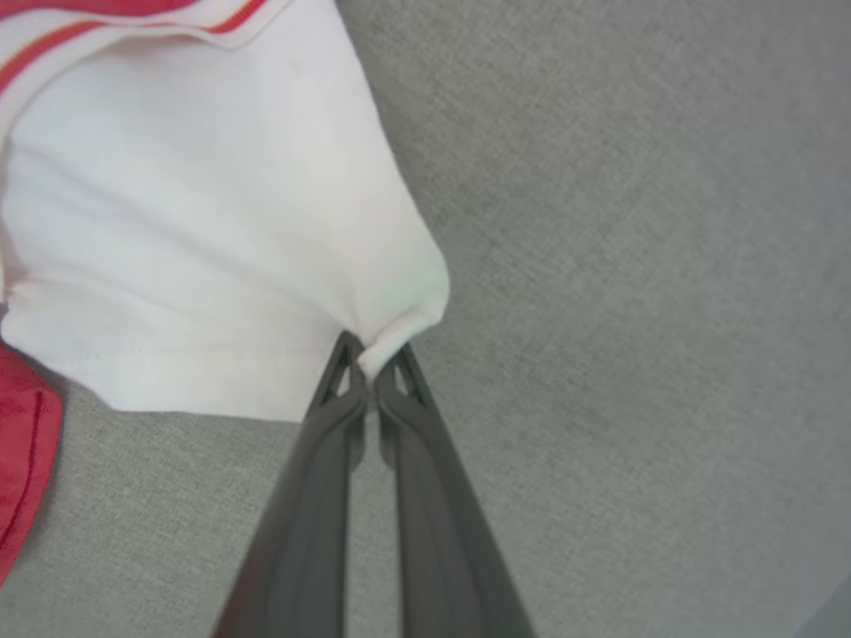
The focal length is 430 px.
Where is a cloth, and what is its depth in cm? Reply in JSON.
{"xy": [215, 237], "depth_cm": 12.5}
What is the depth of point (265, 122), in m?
0.126
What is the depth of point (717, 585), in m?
0.194
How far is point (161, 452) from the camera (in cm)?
15.3
